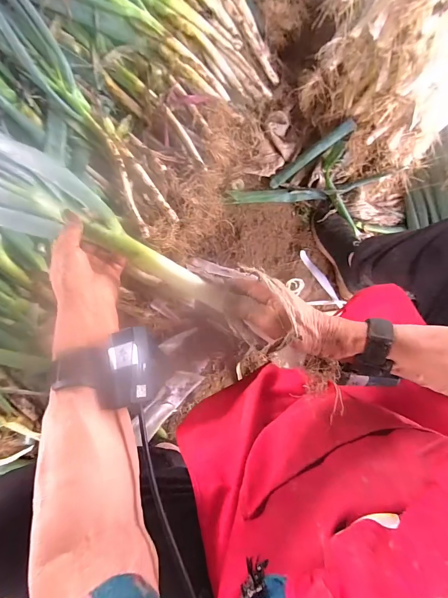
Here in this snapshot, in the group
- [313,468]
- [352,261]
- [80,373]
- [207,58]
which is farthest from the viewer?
[207,58]

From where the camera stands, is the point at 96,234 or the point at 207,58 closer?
the point at 96,234

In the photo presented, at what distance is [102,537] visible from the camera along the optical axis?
0.739 ft

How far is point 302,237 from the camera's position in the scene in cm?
83.8

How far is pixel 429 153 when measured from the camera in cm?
81.8

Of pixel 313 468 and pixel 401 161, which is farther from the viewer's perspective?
pixel 401 161

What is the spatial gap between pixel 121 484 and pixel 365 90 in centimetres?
96.4

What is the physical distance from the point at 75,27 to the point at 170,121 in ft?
1.022

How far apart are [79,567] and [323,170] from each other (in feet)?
2.903

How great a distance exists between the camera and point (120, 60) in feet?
2.500

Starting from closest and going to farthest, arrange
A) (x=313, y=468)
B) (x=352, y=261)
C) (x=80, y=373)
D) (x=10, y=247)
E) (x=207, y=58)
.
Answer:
(x=80, y=373) < (x=313, y=468) < (x=10, y=247) < (x=352, y=261) < (x=207, y=58)

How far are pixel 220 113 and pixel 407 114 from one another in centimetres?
45.6

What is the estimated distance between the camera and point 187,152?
2.518 ft

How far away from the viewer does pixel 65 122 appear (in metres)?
0.702

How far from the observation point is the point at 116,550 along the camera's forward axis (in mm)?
223

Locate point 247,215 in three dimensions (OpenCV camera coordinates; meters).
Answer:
(0.064, -0.228, 0.842)

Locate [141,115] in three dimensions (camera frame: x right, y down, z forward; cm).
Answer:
(-21.1, -46.9, 78.8)

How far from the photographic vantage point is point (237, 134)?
81.1 cm

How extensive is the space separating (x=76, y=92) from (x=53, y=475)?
0.802 metres

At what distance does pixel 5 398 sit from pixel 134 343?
503 millimetres

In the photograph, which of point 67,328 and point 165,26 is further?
point 165,26

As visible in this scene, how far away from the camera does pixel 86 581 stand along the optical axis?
0.200 metres

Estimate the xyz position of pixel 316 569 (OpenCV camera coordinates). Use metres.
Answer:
(0.066, 0.193, 0.219)
